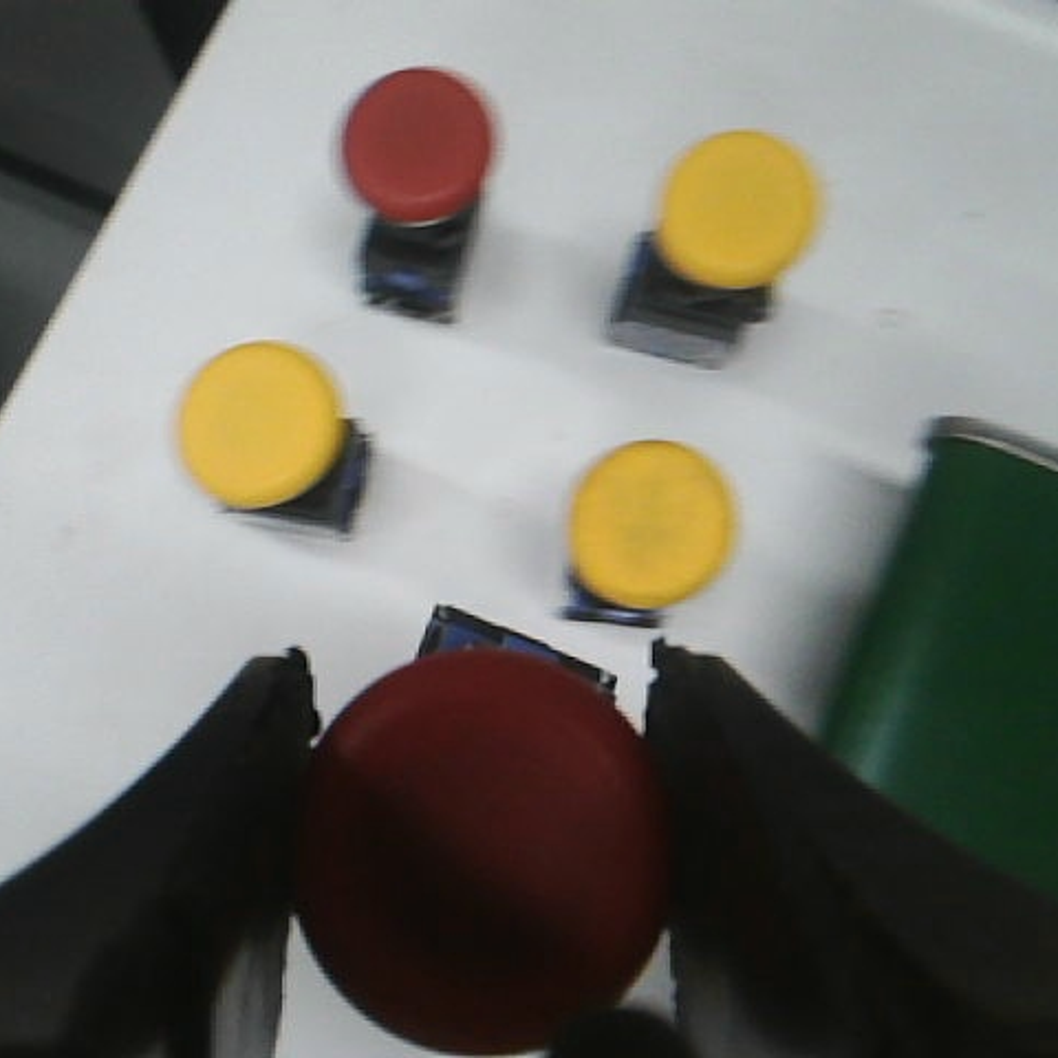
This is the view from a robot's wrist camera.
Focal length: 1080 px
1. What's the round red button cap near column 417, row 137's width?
Approximately 1.4 in.
